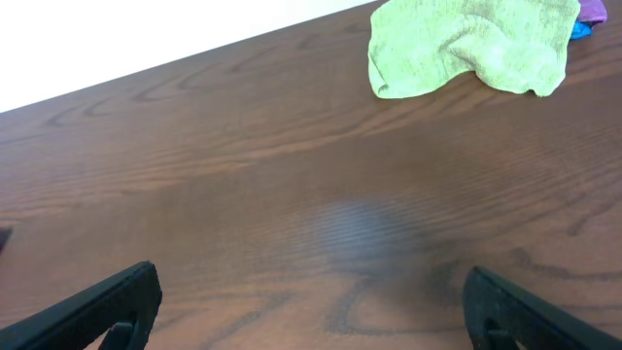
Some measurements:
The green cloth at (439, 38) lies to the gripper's right.
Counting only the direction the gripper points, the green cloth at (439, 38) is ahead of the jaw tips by 0.38 meters.
